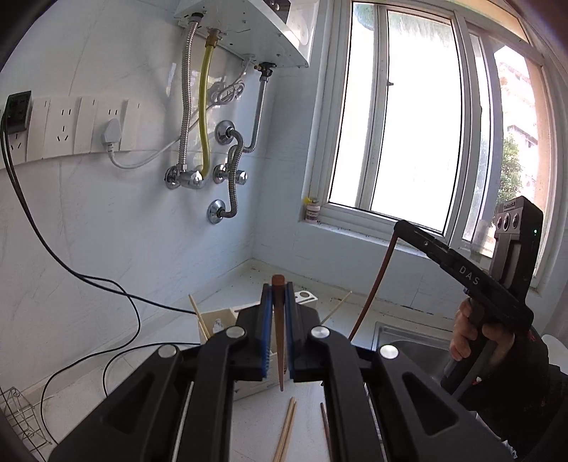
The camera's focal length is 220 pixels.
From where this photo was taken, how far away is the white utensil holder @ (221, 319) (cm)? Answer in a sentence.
The distance from the camera to the white utensil holder @ (221, 319) is 32.6 cm.
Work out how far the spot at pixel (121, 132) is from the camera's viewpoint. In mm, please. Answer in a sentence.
The distance from the camera to the spot at pixel (121, 132) is 244 mm.
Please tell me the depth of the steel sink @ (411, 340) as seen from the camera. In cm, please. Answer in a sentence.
The range from the camera to the steel sink @ (411, 340) is 50.4 cm.
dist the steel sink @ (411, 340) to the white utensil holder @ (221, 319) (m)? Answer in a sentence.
The distance from the steel sink @ (411, 340) to the white utensil holder @ (221, 319) is 0.543 m.
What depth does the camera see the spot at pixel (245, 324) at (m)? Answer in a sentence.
Relative to the camera, the spot at pixel (245, 324) sits at a depth of 0.086 m.
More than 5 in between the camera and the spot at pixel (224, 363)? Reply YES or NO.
NO.
